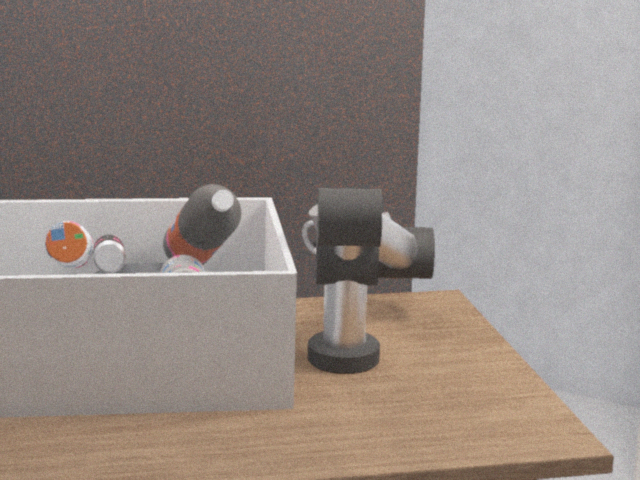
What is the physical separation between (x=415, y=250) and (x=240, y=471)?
645 mm

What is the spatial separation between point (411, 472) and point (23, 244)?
0.848 metres

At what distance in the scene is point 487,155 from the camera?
15.004ft

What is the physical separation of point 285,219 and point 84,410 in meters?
0.917

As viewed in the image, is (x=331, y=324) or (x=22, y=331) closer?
(x=22, y=331)

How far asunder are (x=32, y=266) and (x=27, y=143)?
40.6 centimetres

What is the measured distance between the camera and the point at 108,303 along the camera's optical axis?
2176 millimetres

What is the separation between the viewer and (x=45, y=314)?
2.169 metres

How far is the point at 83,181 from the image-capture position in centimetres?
292.2

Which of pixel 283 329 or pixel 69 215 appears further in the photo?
pixel 69 215

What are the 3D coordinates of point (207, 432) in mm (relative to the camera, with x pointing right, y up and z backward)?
(-166, -283, -2179)

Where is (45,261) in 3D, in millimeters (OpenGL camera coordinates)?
(-473, -37, -2550)

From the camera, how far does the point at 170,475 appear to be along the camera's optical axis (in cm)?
204.5

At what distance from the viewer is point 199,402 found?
224.3 centimetres

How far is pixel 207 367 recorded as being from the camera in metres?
2.227

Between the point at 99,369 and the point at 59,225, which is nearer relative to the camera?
the point at 99,369

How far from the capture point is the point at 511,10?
4413 millimetres
